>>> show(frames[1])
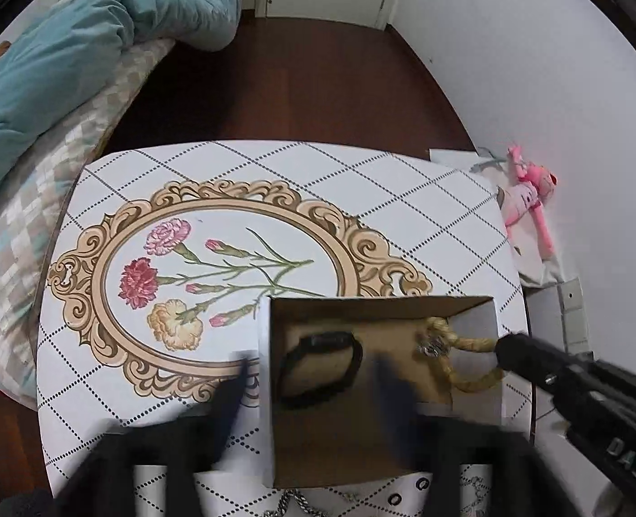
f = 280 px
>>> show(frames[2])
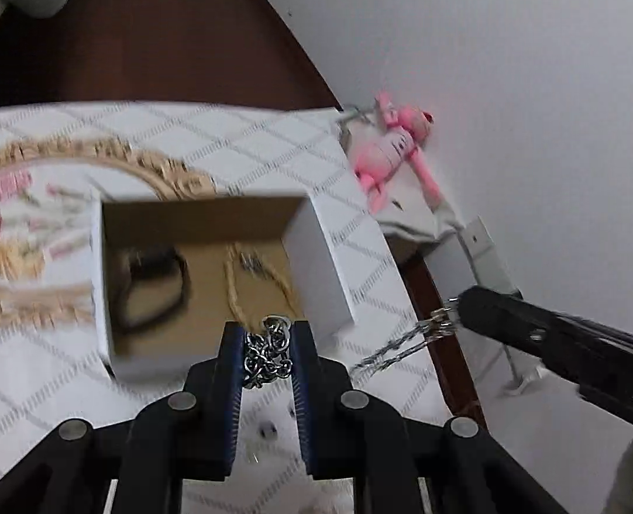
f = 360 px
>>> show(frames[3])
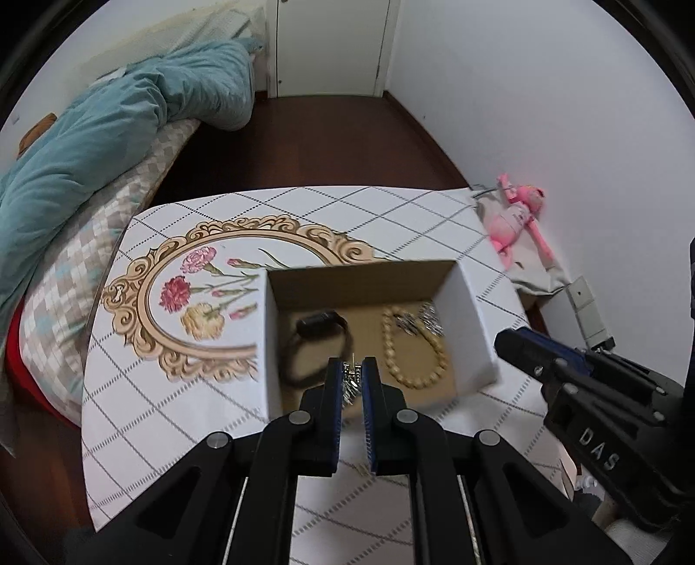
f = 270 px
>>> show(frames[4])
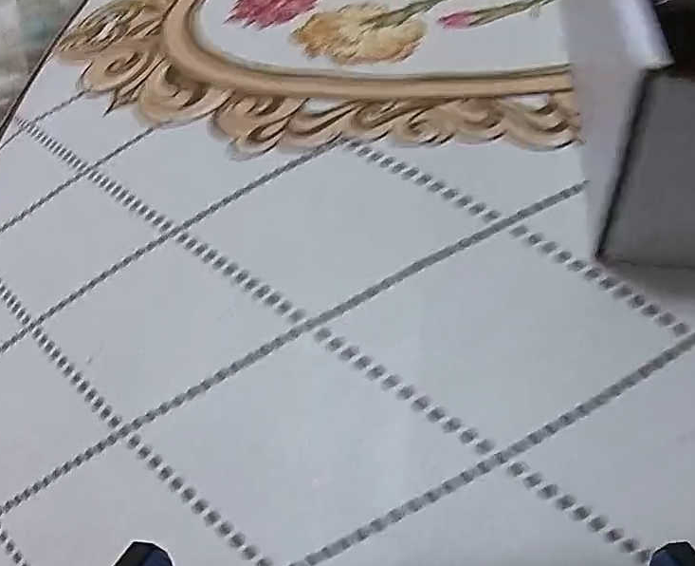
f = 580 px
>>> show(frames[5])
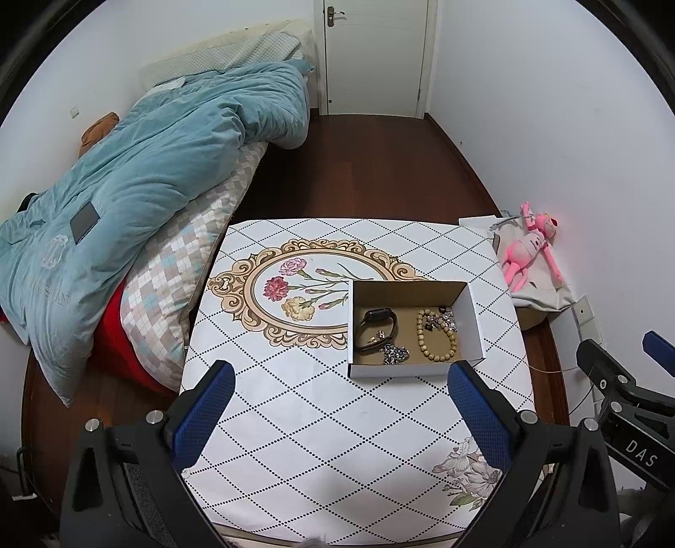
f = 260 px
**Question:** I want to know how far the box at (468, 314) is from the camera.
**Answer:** 33.6 cm.

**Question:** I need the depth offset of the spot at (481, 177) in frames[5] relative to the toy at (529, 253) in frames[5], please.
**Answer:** By about 47.8 cm.

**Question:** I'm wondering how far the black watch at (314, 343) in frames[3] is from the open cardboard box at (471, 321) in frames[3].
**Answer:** About 14.4 cm apart.

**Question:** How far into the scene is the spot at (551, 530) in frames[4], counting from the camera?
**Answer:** 12.0 cm or so.

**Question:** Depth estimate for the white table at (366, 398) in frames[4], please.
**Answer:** I'd estimate 14.6 cm.

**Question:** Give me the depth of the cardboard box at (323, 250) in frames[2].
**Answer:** Looks like 28.7 cm.

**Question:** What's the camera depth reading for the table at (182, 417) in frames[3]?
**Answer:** Around 19.6 cm.

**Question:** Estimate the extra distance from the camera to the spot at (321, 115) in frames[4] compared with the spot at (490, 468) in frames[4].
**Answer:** Roughly 6.8 cm.

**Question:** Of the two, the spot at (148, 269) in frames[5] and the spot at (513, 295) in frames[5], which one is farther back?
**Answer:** The spot at (513, 295) in frames[5] is more distant.

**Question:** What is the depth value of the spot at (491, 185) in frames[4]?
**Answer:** Roughly 17.0 cm.

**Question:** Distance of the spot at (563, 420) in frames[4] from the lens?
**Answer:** About 13.2 cm from the camera.

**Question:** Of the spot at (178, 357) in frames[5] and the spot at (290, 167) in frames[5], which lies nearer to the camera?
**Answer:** The spot at (178, 357) in frames[5], I think.

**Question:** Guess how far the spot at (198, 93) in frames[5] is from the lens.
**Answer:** Its depth is about 79.6 cm.

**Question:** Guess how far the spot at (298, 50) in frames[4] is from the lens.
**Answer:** 22.0 cm.

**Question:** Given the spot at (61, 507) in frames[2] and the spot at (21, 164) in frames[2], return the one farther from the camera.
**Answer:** the spot at (21, 164) in frames[2]

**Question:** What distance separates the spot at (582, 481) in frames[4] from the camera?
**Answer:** It's about 12.4 cm away.

